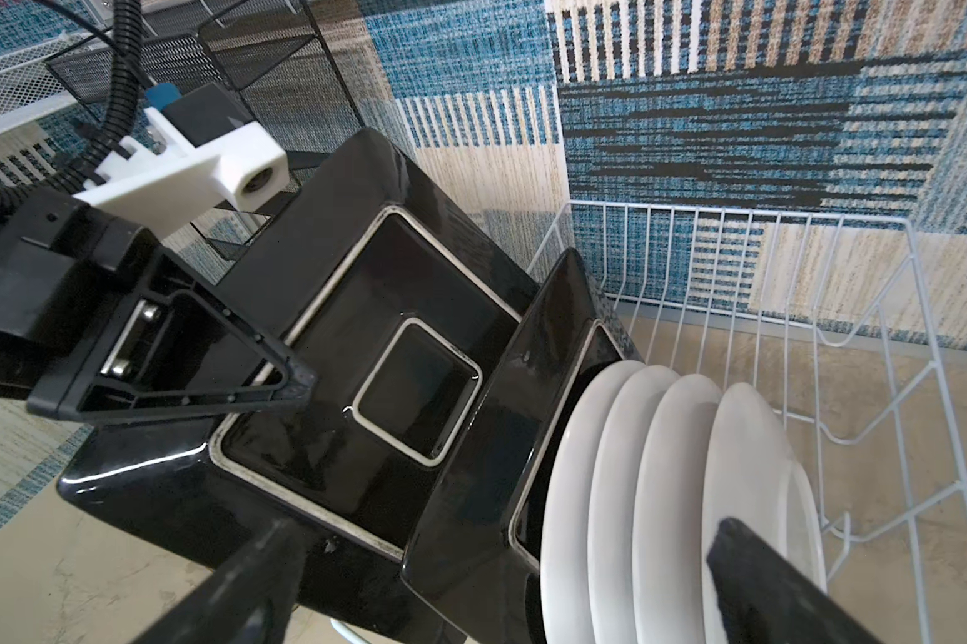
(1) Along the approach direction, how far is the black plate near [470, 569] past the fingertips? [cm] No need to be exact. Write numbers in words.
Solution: seven centimetres
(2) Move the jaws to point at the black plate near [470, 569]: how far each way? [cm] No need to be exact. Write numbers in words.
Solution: left by two centimetres, then down by eleven centimetres
